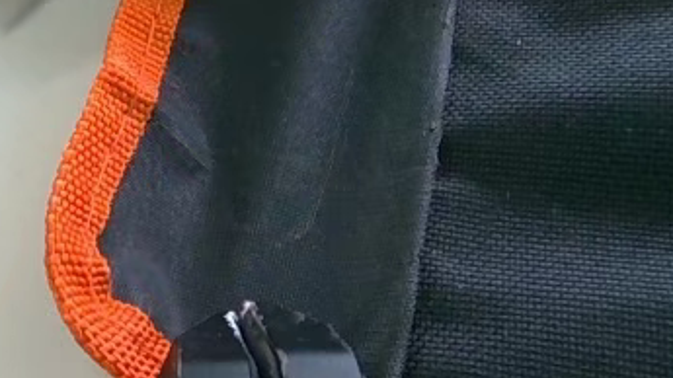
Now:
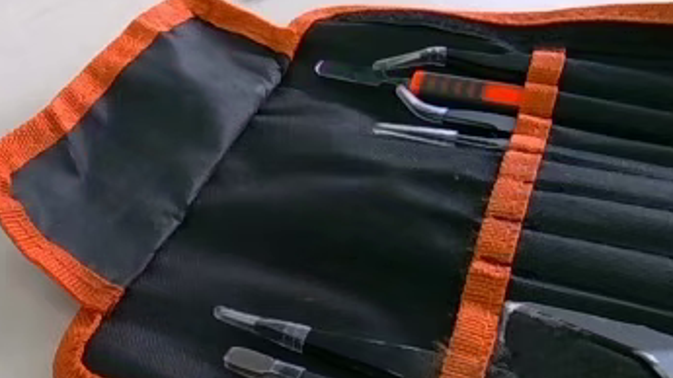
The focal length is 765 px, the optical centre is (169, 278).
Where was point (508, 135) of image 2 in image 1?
out of view
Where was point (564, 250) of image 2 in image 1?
out of view
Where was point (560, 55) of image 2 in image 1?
out of view
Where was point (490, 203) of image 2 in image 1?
out of view
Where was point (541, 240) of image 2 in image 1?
out of view
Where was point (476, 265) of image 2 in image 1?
out of view
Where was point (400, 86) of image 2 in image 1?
out of view
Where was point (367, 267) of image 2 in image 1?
out of view
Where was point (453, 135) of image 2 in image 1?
out of view
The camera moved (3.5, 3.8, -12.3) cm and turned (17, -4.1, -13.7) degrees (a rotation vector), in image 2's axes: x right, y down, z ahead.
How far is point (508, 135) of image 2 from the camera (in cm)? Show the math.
In image 1: out of view, so can't triangulate
Depth by eye ~ 23.3 cm
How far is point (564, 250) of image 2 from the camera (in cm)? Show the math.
In image 1: out of view, so can't triangulate
Depth by eye ~ 18.9 cm
